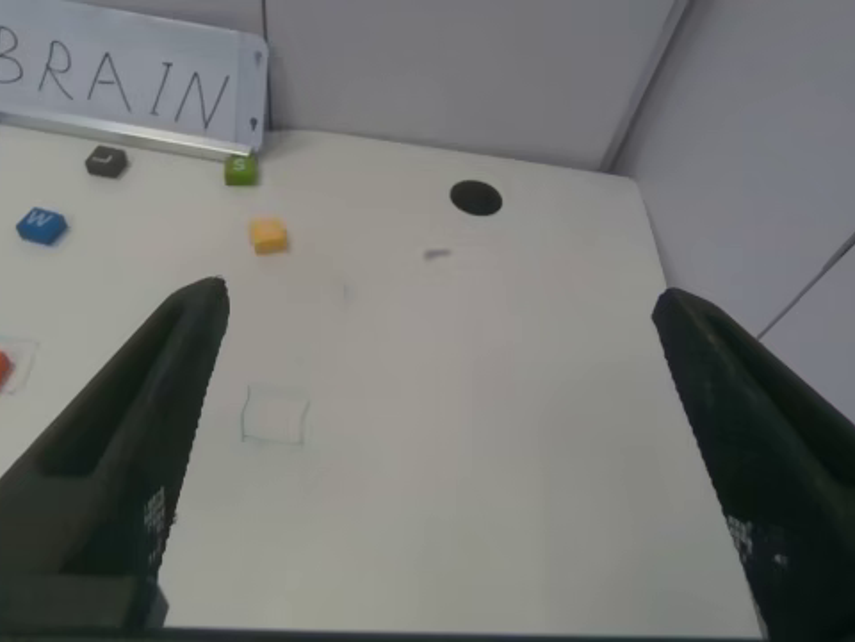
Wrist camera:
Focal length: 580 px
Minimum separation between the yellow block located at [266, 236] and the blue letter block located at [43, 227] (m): 0.168 metres
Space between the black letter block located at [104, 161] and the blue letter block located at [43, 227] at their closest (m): 0.074 metres
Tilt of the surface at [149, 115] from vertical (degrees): 30°
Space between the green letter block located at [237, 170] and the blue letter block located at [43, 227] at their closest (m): 0.156 metres
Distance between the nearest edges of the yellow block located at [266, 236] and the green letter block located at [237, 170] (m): 0.067 metres
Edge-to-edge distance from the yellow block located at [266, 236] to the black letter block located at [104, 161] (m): 0.162 metres
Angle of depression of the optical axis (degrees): 51°
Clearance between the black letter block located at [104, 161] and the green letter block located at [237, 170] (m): 0.098 metres
